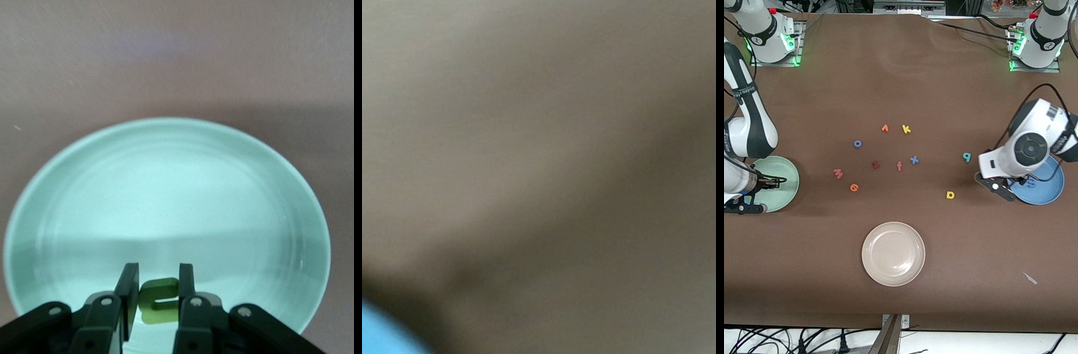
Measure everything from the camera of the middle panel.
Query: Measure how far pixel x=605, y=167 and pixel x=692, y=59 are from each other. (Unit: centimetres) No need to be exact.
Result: Estimated: 5cm.
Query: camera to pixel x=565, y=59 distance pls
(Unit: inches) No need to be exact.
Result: Somewhere near 8in.
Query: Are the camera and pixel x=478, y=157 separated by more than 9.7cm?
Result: Yes
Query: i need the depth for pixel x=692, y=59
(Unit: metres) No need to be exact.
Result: 0.21m or so.
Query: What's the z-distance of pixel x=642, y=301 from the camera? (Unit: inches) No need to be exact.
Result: Somewhere near 9in.
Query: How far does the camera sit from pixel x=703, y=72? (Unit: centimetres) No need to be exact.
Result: I'd estimate 21cm.
